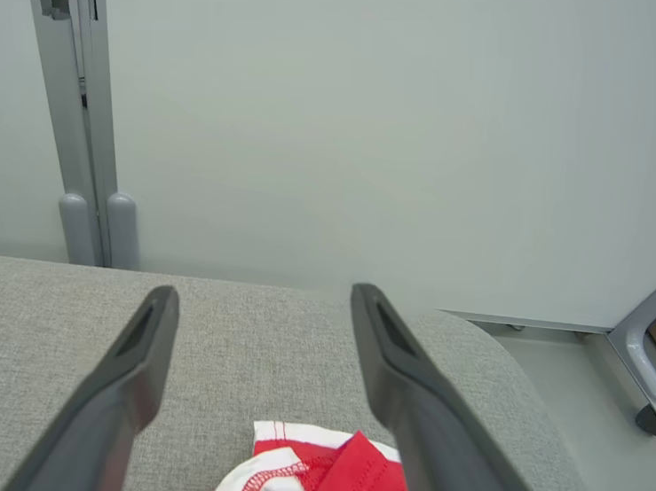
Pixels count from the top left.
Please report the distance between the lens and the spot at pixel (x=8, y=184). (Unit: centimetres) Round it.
49cm

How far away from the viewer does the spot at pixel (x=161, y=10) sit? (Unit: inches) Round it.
15in

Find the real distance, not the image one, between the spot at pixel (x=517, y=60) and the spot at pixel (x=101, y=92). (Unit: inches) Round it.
16in

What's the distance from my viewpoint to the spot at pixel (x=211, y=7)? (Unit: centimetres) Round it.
38cm

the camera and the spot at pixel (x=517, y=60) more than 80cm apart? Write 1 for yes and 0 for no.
0

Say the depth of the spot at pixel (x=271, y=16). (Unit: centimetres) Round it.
39cm

